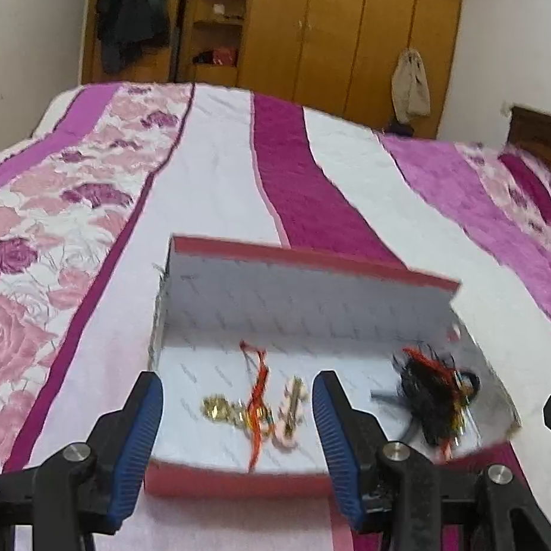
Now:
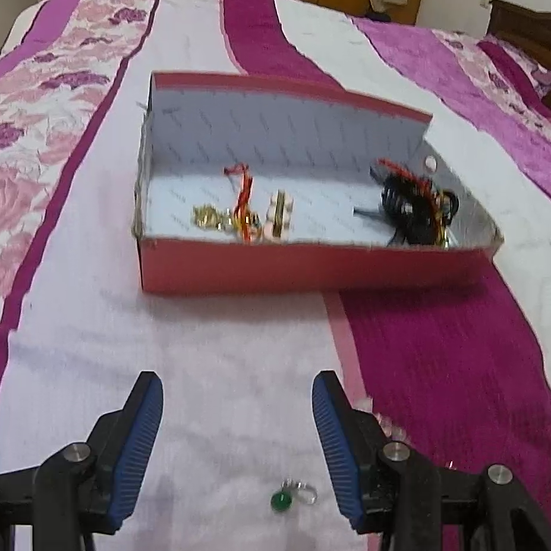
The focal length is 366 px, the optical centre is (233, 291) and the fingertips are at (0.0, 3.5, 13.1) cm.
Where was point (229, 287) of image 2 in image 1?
[233, 498]
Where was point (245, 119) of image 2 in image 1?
[267, 290]
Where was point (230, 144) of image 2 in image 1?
[249, 313]
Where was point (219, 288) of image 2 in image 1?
[222, 497]
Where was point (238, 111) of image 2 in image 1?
[260, 282]
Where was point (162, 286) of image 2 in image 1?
[165, 492]
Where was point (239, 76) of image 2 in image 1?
[265, 246]
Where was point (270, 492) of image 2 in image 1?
out of view
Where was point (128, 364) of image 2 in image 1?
out of view
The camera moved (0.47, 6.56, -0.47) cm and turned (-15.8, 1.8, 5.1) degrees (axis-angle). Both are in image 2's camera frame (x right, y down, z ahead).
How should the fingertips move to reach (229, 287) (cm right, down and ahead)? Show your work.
Same point in image 1: (233, 498)
Lens distortion: too large to triangulate
Depth ≈ 21.6 cm
Right of the camera = (x - centre x) * depth / focal length = (229 - 233) * 21.6 / 366 = -0.2 cm
Down from the camera = (y - centre y) * depth / focal length = (287 - 291) * 21.6 / 366 = -0.2 cm
Offset = (right, down, depth) - fingertips = (-0.2, -0.2, 21.6) - (0.0, 3.5, 13.1) = (-0.2, -3.7, 8.5) cm
Between the fingers? no
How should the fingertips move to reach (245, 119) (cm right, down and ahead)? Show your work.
Same point in image 1: (267, 290)
Lens distortion: too large to triangulate
Depth ≈ 29.5 cm
Right of the camera ≈ 1.0 cm
Down from the camera ≈ -15.0 cm
Offset = (right, down, depth) - fingertips = (1.0, -15.0, 29.5) - (0.0, 3.5, 13.1) = (1.0, -18.5, 16.4) cm
Between the fingers? no
